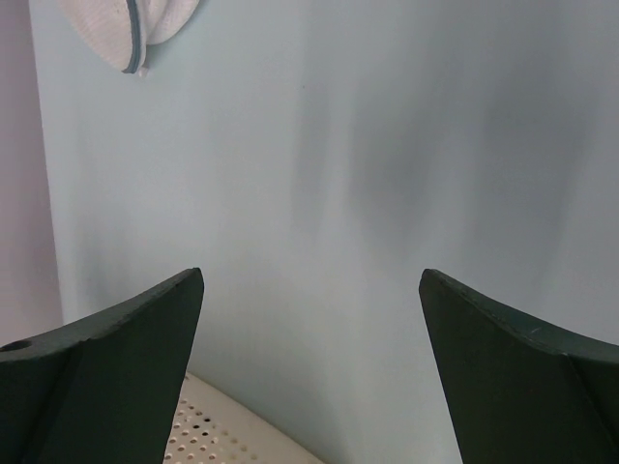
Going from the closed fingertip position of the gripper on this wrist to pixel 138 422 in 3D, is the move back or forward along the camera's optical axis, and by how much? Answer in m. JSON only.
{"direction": "back", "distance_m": 0.052}

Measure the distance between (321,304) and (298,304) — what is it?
0.068 ft

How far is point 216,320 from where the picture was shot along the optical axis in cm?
33.5

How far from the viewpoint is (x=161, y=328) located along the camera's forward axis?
11.1cm

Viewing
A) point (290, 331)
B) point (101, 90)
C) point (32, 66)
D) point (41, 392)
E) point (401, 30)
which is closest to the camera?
point (41, 392)

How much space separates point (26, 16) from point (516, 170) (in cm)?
67.0

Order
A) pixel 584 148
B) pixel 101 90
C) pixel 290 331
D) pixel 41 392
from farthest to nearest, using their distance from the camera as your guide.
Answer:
pixel 101 90
pixel 290 331
pixel 584 148
pixel 41 392

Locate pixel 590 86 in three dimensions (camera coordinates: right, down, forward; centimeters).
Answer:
(12.1, -6.1, 16.0)

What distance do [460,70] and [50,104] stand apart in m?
0.534

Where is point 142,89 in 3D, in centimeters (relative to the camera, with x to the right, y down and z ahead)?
(-16.1, -13.7, 36.6)

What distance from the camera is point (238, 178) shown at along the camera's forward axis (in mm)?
297

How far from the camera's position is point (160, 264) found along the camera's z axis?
0.380 m

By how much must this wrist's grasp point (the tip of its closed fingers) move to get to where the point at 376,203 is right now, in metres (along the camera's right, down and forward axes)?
(0.041, -0.033, 0.077)

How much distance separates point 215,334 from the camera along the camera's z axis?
1.111 ft

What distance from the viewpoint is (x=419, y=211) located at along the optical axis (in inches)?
8.28

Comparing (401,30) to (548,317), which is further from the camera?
(401,30)

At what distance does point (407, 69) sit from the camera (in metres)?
0.206

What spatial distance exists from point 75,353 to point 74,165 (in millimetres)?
488

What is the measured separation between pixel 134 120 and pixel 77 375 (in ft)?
1.190

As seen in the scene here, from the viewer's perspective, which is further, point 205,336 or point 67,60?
point 67,60

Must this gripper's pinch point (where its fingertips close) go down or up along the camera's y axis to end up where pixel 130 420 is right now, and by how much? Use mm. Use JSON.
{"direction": "down", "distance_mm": 30}

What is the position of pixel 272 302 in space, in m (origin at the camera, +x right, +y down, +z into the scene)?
(-0.028, 0.054, 0.290)

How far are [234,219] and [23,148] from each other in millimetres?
448

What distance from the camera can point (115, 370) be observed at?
0.086 metres

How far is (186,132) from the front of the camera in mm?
332

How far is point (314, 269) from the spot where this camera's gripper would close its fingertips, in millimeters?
112

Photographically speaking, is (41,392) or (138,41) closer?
(41,392)
